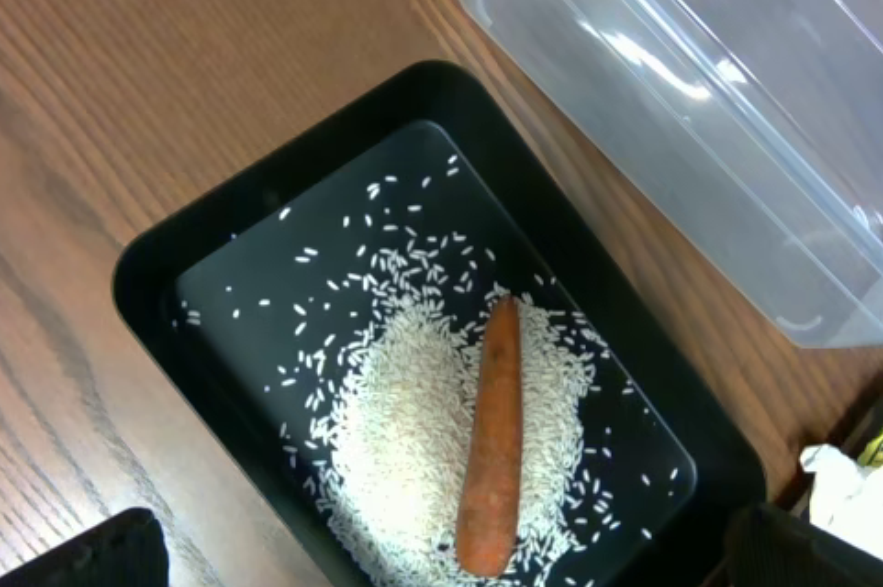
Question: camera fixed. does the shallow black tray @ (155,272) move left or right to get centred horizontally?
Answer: right

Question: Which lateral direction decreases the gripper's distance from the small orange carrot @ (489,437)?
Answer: right

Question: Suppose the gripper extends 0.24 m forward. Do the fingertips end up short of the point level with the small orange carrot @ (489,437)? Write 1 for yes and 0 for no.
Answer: 0

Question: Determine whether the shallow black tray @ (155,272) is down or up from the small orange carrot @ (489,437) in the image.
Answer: up

